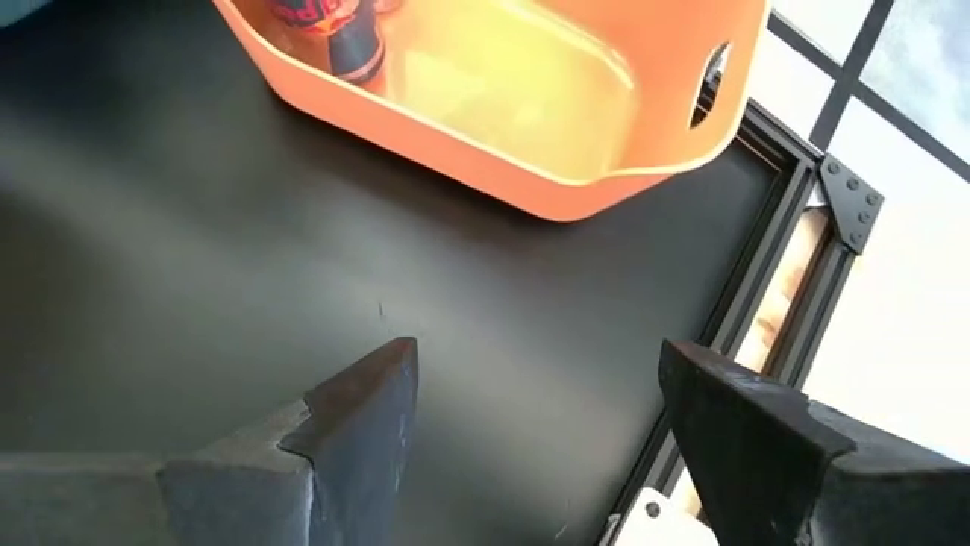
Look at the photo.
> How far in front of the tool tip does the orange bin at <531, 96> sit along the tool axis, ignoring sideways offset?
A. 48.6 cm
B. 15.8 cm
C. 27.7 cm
C. 27.7 cm
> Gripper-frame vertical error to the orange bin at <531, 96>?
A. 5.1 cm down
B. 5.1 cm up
B. 5.1 cm up
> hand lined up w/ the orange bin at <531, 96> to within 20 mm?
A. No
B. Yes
A. No
